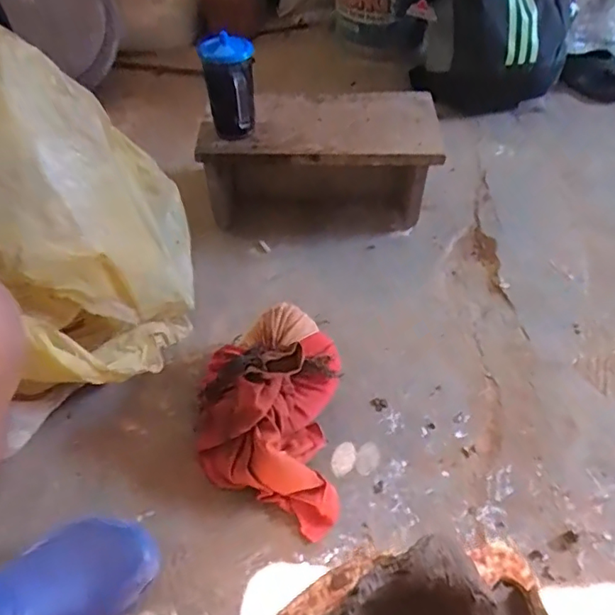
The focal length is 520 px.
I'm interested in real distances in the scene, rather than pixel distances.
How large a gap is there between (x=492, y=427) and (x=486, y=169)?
556 mm

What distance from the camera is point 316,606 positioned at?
418 mm

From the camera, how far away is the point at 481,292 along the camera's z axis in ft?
2.687

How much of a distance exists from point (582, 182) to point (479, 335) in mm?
429

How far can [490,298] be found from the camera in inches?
31.82

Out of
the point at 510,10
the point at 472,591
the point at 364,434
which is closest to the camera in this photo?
the point at 472,591

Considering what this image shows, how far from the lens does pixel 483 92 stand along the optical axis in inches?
42.22

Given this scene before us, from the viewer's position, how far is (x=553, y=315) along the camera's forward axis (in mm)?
776

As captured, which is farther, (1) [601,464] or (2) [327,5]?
(2) [327,5]

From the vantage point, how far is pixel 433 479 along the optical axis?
24.43 inches

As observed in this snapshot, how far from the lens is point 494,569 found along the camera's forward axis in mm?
425

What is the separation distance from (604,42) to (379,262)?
1.004 meters

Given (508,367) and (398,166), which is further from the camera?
(398,166)

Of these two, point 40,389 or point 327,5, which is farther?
point 327,5

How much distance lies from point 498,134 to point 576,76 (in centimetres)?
28.7

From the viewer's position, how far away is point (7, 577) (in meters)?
0.516

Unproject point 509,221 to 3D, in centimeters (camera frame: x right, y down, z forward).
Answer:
(36.3, -15.4, 93.3)

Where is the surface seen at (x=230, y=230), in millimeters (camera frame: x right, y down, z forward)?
(-153, -153, 1034)

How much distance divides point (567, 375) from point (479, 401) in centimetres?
13.1

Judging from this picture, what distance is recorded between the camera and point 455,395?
0.700 metres

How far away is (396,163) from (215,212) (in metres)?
0.366

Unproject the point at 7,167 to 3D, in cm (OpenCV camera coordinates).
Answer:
(-29.5, -13.7, 51.6)

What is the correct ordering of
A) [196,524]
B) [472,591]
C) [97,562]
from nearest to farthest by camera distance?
[472,591] → [97,562] → [196,524]
